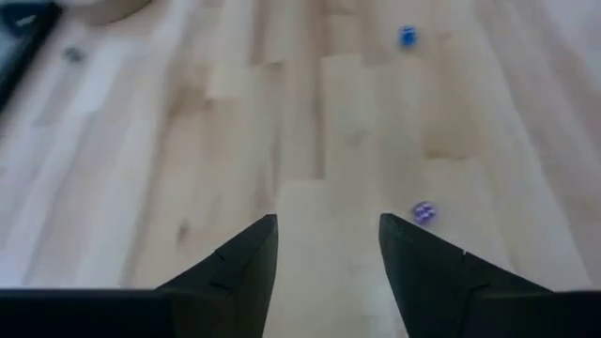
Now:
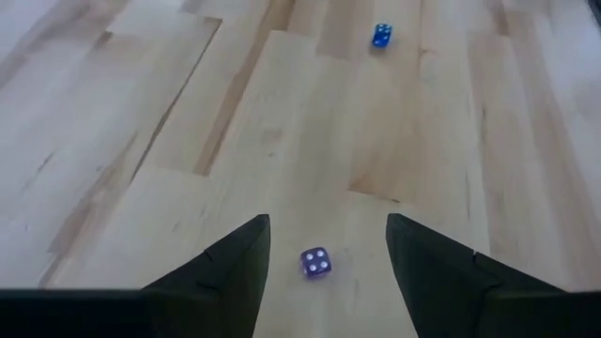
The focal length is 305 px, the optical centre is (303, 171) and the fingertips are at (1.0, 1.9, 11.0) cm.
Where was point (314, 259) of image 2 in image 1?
[422, 210]
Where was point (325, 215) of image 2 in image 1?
[416, 181]
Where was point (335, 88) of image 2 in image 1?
[388, 88]
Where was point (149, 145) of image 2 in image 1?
[275, 168]
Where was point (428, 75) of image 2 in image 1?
[454, 54]
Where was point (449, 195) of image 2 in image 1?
[500, 142]
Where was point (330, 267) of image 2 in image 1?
[434, 212]
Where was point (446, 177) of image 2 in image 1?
[494, 130]
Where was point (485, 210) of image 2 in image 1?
[531, 145]
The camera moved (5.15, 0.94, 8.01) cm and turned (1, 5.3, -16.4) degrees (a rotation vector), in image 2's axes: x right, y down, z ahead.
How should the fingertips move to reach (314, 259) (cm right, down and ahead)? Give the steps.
Same point in image 1: (422, 210)
Lens distortion: small
Without the rotation = (422, 210) rotated by (-1, -5.3, 16.4) degrees = (375, 241)
Disparity in x = 375 − 314 = 61 px
Pixels from centre = 375 − 303 = 72 px
Depth = (focal length × move right − pixels from centre × move ahead) / disparity = (305 × 5.15 − 72 × 8.01) / 61 = (1570.75 − 576.72) / 61 = 994.03 / 61 = 16.3 cm
Right of the camera = (x − centre x) × depth / focal length = (314 − 303) × 16.3 / 305 = 0.6 cm
Down from the camera = (y − centre y) × depth / focal length = (259 − 171) × 16.3 / 305 = 4.7 cm
From the fingertips = (right, down, depth) − fingertips = (0.6, 4.7, 16.3) − (1.0, 1.9, 11.0) = (-0.4, 2.8, 5.3) cm
Would the fingertips close on that exact spot? no
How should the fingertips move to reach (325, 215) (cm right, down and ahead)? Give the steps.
Same point in image 1: (416, 181)
Lens distortion: small
Without the rotation = (416, 181) rotated by (-1, -5.3, 16.4) degrees = (378, 213)
Disparity in x = 378 − 325 = 53 px
Pixels from centre = 378 − 303 = 75 px
Depth = (focal length × move right − pixels from centre × move ahead) / disparity = (305 × 5.15 − 75 × 8.01) / 53 = (1570.75 − 600.75) / 53 = 970 / 53 = 18.3 cm
Right of the camera = (x − centre x) × depth / focal length = (325 − 303) × 18.3 / 305 = 1.3 cm
Down from the camera = (y − centre y) × depth / focal length = (215 − 171) × 18.3 / 305 = 2.6 cm
From the fingertips = (right, down, depth) − fingertips = (1.3, 2.6, 18.3) − (1.0, 1.9, 11.0) = (0.3, 0.7, 7.3) cm
Would the fingertips close on that exact spot? no
